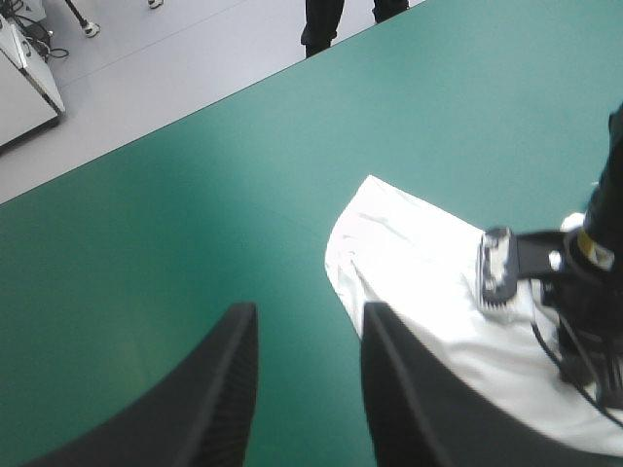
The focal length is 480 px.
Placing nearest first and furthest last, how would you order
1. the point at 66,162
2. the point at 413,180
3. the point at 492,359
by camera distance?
the point at 492,359, the point at 413,180, the point at 66,162

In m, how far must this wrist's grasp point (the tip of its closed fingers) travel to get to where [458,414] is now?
0.053

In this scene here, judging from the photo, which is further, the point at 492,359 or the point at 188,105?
the point at 188,105

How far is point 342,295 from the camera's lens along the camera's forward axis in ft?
1.692

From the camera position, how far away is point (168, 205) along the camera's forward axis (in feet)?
2.138

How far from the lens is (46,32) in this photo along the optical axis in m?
2.749

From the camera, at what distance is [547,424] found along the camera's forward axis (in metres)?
0.406

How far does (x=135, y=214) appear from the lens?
0.656m

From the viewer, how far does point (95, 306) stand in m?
0.582

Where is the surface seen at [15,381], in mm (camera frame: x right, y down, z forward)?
(-331, 195, 550)

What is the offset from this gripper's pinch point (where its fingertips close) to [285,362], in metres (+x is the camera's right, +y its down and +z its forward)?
(-0.024, 0.124, 0.370)

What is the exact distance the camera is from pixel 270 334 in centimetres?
51.1

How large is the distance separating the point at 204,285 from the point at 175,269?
5.0 centimetres

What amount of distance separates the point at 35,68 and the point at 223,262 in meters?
2.186

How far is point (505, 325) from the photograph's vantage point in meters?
0.459

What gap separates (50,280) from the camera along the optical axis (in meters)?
0.623

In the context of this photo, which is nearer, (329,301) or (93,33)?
(329,301)

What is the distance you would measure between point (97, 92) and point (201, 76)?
1.810 feet

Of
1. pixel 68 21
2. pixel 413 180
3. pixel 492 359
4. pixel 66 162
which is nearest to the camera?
pixel 492 359

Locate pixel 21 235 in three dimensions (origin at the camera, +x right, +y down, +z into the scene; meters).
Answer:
(-0.401, 0.037, 0.683)

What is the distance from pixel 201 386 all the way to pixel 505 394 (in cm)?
41.7

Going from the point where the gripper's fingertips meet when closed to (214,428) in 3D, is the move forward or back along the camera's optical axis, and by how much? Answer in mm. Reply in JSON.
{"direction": "back", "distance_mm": 48}

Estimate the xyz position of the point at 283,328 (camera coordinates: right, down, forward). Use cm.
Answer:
(-2.5, 12.6, 51.2)

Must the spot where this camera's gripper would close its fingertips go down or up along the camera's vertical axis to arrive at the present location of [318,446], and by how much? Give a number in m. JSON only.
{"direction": "down", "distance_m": 0.182}

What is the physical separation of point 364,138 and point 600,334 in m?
0.367

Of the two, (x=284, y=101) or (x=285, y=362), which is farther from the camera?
(x=284, y=101)

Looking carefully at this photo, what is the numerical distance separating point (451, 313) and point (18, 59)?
7.447 feet
